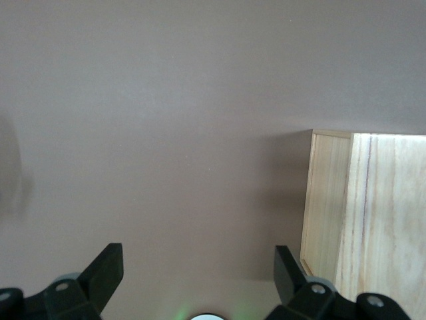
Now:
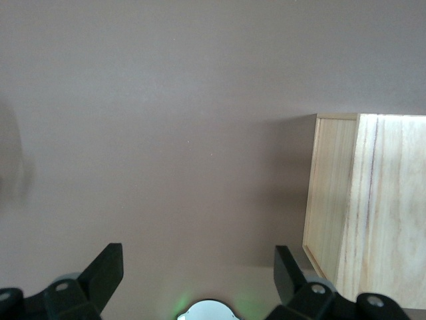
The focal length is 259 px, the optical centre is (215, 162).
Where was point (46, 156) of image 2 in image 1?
[46, 170]
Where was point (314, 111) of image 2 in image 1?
[310, 127]
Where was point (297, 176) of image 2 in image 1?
[294, 190]
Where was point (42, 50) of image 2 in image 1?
[44, 67]
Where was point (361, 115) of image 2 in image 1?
[355, 135]
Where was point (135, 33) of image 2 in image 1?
[135, 50]
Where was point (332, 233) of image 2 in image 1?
[328, 249]
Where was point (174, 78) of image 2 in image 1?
[172, 94]
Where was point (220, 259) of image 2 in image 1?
[218, 273]
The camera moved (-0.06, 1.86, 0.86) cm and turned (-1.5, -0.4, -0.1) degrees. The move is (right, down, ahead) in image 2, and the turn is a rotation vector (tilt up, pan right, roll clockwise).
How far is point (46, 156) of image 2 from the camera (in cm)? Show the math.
Match in image 1: (46, 170)
Lens distortion: small
Corrected for the turn = (46, 170) rotated by (1.5, 0.4, 0.1) degrees = (49, 163)
Shift in y = 163 - 156 = 7 px, too small to triangulate
Estimated depth ~ 66.5 cm
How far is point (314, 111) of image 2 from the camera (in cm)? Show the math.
Match in image 1: (310, 127)
Lens distortion: small
Corrected for the turn = (310, 127) rotated by (1.5, 0.4, 0.1) degrees = (312, 120)
Shift in y = 120 - 111 = 9 px, too small to triangulate
Estimated depth ~ 61.3 cm
